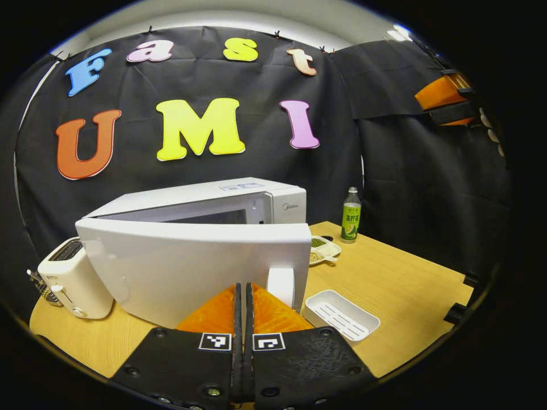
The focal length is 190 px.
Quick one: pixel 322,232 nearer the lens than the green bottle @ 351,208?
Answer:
no
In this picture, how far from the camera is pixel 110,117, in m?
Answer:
Close to 0.39 m.
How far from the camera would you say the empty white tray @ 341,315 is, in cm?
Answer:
About 27 cm.
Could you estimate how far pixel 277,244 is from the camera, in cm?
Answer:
Roughly 14 cm.
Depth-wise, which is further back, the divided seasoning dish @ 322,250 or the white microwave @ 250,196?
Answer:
Looks like the divided seasoning dish.
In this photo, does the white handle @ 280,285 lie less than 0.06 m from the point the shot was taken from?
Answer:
no
